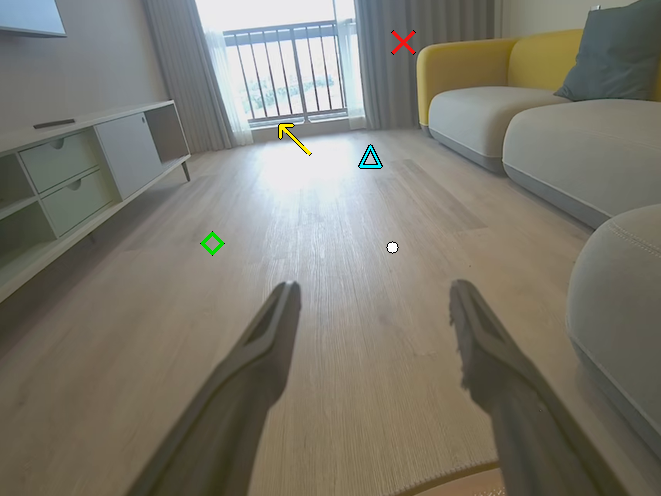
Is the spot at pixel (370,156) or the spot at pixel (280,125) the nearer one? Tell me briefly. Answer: The nearer one is the spot at pixel (370,156).
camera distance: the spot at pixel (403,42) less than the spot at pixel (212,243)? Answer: no
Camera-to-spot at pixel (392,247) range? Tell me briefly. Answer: Around 1.28 metres.
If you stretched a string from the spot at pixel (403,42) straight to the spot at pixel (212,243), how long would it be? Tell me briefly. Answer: Around 2.57 metres.
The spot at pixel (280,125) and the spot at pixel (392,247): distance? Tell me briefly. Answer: approx 2.46 metres
